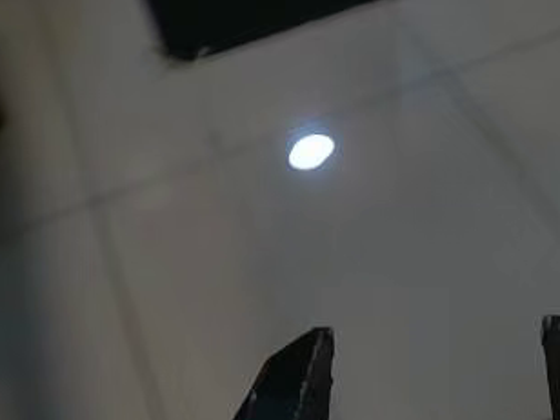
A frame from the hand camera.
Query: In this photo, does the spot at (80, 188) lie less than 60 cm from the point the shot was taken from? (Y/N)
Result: N
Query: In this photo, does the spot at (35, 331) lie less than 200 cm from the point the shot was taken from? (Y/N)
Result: Y
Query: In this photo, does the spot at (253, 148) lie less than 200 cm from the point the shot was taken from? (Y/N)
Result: Y
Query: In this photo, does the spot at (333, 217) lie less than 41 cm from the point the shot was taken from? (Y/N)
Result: N
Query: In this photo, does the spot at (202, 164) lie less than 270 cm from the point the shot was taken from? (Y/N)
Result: Y
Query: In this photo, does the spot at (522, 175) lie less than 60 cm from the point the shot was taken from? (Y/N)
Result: N
